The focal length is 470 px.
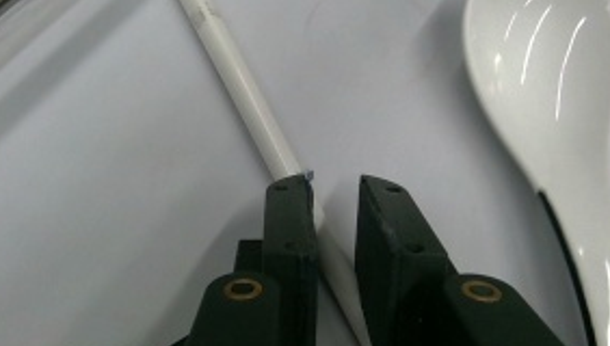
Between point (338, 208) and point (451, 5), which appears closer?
point (338, 208)

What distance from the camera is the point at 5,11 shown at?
138mm

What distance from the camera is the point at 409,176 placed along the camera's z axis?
12.4 cm

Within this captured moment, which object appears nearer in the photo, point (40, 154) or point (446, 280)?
point (446, 280)

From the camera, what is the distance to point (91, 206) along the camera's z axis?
0.12 meters

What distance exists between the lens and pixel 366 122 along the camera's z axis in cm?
12.9

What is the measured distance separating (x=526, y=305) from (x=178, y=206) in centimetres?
8.2

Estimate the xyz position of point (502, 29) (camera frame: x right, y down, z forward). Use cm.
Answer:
(5.1, -3.7, 12.4)

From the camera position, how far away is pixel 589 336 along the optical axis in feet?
0.34

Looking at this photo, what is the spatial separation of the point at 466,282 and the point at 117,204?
0.09m

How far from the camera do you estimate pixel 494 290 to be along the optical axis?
0.07m

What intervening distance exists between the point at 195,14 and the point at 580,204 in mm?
115

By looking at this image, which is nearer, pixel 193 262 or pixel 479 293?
pixel 479 293

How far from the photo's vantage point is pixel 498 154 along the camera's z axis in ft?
0.42

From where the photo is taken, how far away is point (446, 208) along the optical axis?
120 millimetres

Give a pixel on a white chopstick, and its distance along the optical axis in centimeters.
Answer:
(234, 78), 13.2 centimeters

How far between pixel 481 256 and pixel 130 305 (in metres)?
0.09

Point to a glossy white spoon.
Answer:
(552, 78)

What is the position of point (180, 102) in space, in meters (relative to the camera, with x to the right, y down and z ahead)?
(-0.034, -0.019, 0.129)
